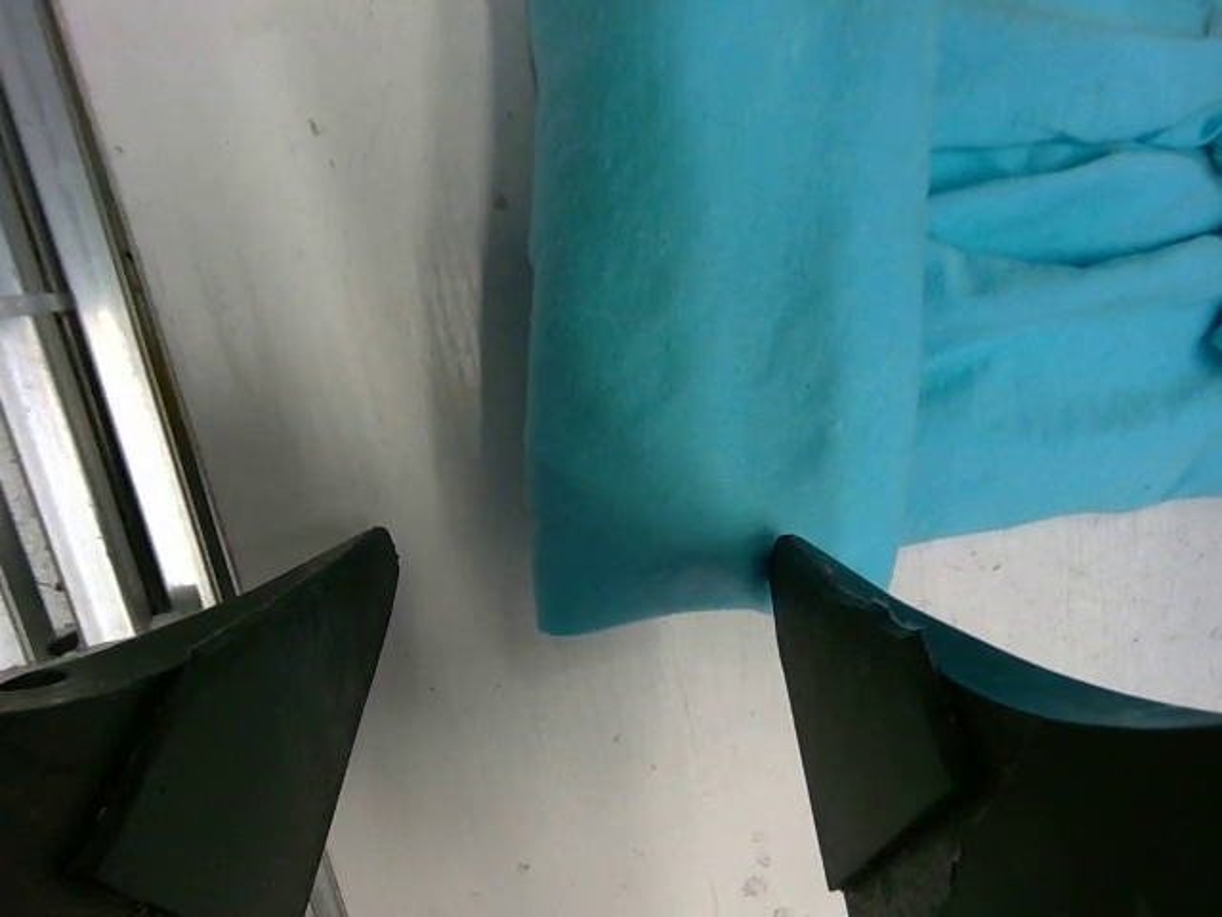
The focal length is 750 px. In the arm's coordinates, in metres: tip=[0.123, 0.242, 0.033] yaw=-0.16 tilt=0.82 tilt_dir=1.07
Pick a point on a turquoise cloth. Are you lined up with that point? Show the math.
Turquoise cloth: at (875, 256)
Going straight down, the gripper lands at: (579, 553)
Gap right in the picture ≈ 0.055 m
Gap up in the picture ≈ 0.059 m
Picture right, in the arm's axes = (cos(yaw), sin(yaw)) = (cos(-0.16), sin(-0.16)) = (0.987, -0.159)
Picture up, in the arm's axes = (-sin(yaw), cos(yaw)) = (0.159, 0.987)
Move = gap right × picture right + gap up × picture up = 0.055 × (0.987, -0.159) + 0.059 × (0.159, 0.987) = (0.064, 0.049) m
Target = tip + move = (0.123, 0.242) + (0.064, 0.049) = (0.187, 0.291) m
Distance to move = √(0.064² + 0.049²) = 0.081 m
Lined up (within 0.02 m)? 0.081 ≥ 0.02, so no
